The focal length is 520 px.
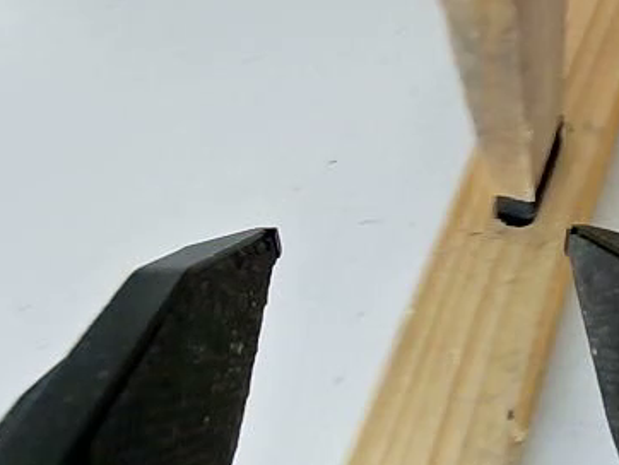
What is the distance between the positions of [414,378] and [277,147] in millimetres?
83

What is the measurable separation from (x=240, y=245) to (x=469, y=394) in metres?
0.065

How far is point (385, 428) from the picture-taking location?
0.119m

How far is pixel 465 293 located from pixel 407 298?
1.7 centimetres

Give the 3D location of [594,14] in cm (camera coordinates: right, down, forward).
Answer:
(8.6, -6.7, 14.4)

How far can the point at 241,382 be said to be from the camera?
0.089 metres

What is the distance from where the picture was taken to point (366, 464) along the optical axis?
0.118 metres

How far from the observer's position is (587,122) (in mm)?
132

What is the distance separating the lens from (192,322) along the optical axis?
0.073 meters

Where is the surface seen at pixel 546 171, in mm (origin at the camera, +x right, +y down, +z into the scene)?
(63, -16, 129)

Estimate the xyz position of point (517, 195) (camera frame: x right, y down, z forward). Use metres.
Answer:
(0.052, -0.009, 0.124)

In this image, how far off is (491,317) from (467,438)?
0.028 m

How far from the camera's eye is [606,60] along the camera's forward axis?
0.137 meters

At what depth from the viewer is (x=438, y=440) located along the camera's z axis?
11.5cm

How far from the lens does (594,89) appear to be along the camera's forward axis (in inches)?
5.31

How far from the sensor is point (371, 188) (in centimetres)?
15.1
